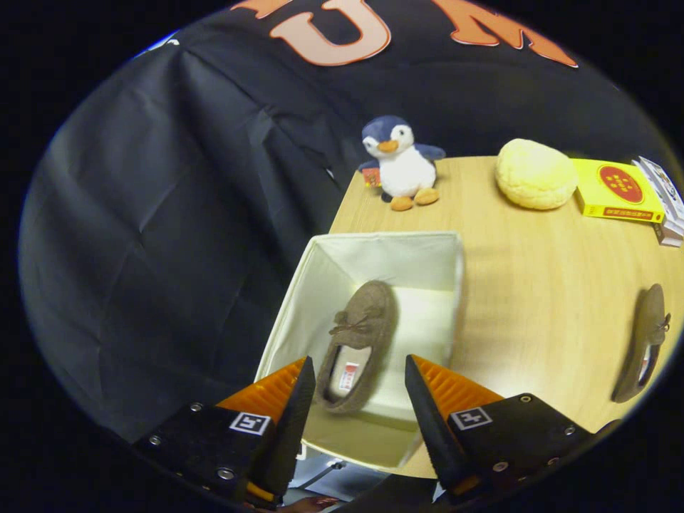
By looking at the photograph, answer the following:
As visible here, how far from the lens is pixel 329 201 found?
94.8cm

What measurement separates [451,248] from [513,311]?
180 mm

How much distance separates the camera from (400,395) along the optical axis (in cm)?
28.4

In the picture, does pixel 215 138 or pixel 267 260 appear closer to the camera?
pixel 215 138

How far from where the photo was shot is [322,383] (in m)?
0.29

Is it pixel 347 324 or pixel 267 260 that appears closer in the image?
pixel 347 324

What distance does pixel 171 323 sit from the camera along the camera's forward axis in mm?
532

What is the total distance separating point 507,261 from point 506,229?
0.08 meters

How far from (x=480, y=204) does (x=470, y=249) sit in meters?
0.13

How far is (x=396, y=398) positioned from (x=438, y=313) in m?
0.17

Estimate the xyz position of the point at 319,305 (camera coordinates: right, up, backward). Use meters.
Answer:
(-0.031, -0.076, -0.310)

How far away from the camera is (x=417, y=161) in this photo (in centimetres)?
41.2

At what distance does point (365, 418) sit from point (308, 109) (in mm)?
960

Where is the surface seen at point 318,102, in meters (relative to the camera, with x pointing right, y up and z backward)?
(-0.089, 0.599, -0.627)

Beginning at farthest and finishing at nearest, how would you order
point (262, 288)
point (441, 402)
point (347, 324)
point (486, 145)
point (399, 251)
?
point (262, 288) > point (486, 145) > point (347, 324) > point (399, 251) > point (441, 402)

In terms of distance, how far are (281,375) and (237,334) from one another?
70.6 cm

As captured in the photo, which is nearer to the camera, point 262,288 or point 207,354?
point 207,354

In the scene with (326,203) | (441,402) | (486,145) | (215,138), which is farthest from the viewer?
(326,203)

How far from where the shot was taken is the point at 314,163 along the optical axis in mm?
822

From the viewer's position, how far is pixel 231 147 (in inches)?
24.90

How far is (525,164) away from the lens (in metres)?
0.28

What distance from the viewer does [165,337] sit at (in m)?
0.51

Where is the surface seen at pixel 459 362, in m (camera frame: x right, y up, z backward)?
(0.169, -0.175, -0.274)
